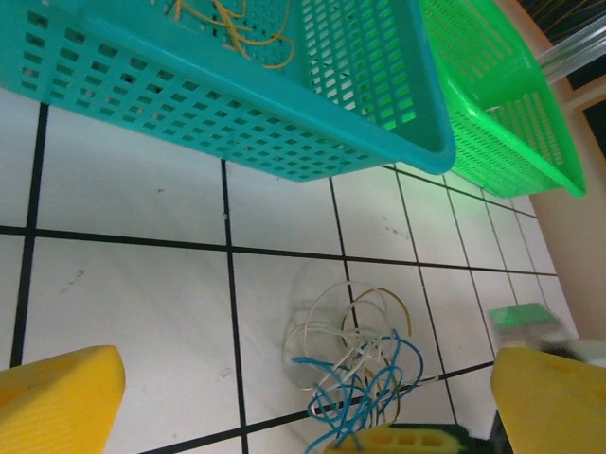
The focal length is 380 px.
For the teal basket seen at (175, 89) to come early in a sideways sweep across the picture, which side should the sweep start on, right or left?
left

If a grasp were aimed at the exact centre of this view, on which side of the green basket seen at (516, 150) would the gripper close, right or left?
left

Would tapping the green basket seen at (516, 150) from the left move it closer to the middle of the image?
no

